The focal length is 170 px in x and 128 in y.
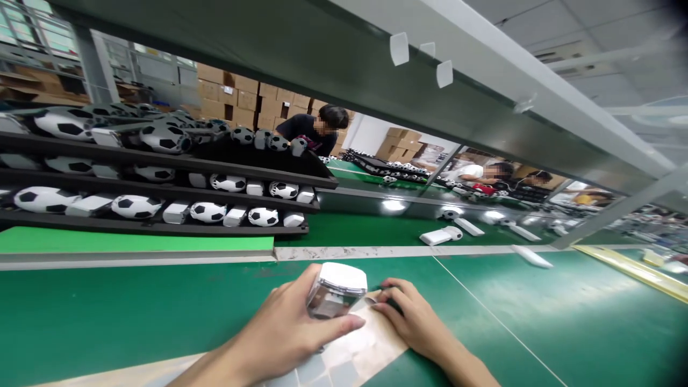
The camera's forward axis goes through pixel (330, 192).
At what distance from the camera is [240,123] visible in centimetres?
408.4

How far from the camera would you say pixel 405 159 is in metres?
6.08

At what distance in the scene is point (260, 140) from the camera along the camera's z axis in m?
0.49

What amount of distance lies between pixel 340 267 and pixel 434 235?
508 mm

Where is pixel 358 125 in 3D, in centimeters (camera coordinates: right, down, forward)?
(98.6, -309.7, 579.7)

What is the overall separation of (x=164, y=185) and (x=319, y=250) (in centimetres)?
34.8

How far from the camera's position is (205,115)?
416.7 cm

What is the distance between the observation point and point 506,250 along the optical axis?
61.5 cm

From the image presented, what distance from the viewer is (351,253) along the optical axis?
401 mm

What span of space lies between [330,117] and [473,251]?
1150mm

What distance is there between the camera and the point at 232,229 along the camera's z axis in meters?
0.33

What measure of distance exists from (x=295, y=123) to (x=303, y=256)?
123.8cm

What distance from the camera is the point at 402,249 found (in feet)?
1.52

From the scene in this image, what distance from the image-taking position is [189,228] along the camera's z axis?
30.6cm

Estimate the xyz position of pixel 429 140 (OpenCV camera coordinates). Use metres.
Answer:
(3.757, -2.616, 6.300)

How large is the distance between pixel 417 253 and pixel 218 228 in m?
0.50

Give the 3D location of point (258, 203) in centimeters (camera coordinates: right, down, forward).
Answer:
(-14.6, 3.0, 33.6)

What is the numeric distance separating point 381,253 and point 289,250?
0.762 feet
